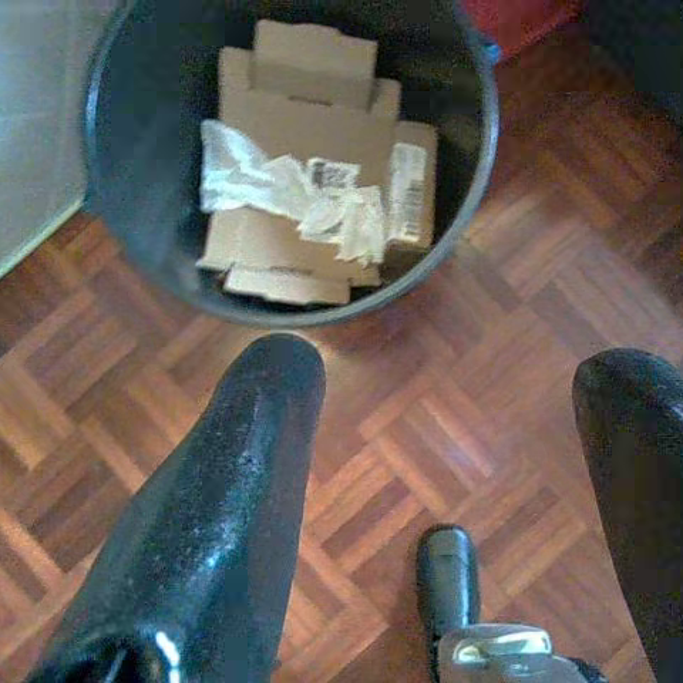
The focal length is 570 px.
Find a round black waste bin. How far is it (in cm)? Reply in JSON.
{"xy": [155, 212], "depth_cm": 46.5}
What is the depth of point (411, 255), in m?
0.534
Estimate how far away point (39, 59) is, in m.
0.494
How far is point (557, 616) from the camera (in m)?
0.657
